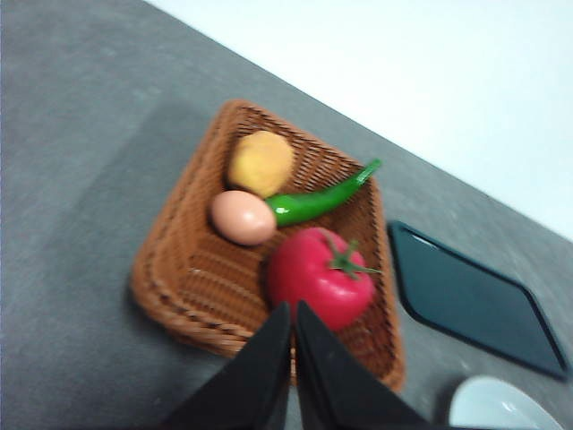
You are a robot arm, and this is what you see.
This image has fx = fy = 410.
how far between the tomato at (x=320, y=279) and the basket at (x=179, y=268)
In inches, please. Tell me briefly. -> Somewhere around 4.1 inches.
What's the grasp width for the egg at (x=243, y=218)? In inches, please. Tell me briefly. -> Around 2.3 inches, I'd say.
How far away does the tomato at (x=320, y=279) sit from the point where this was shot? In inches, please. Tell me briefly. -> Looks like 11.4 inches.
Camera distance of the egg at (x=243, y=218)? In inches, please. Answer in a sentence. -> That's 13.3 inches.
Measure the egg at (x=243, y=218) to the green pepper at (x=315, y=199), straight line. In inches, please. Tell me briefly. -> Straight line: 4.2 inches.
